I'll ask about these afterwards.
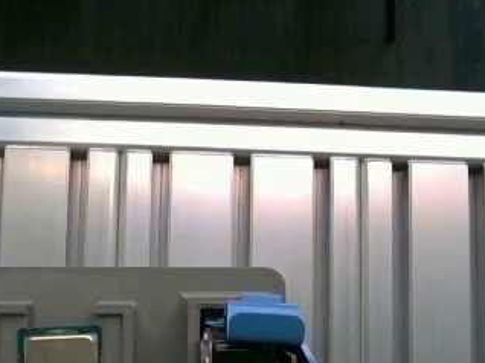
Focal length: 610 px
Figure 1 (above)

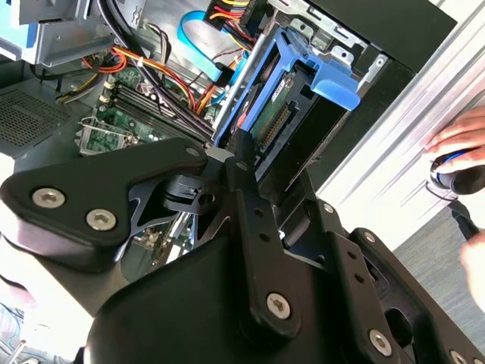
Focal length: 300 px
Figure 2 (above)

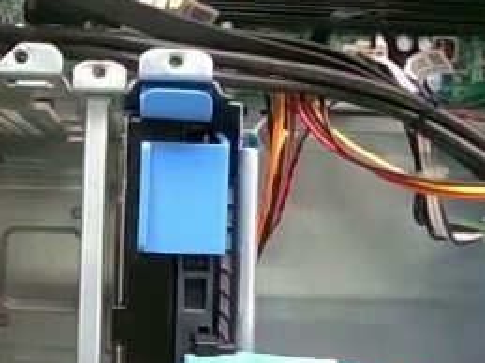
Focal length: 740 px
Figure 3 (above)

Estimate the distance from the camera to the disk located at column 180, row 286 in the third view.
around 17.7 cm

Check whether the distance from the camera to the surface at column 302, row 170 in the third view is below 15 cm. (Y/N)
N

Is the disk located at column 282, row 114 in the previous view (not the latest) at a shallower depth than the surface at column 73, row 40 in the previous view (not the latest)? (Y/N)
Y

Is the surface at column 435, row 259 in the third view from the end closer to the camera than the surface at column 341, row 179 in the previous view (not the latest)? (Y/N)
Y

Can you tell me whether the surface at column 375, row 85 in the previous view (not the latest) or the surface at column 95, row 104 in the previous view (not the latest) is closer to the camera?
the surface at column 375, row 85 in the previous view (not the latest)

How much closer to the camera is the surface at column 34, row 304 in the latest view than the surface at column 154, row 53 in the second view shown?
5.6 cm

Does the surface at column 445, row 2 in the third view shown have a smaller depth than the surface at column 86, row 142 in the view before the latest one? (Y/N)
Y

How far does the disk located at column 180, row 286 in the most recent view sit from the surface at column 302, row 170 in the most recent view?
around 17.1 cm

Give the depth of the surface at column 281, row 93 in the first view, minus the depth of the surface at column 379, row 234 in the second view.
-18.9 cm

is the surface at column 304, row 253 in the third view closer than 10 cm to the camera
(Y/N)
N

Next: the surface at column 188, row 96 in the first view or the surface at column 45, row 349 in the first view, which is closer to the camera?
the surface at column 45, row 349 in the first view

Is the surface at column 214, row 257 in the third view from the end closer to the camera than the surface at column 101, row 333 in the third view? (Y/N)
N

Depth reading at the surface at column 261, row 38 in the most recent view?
around 25.4 cm

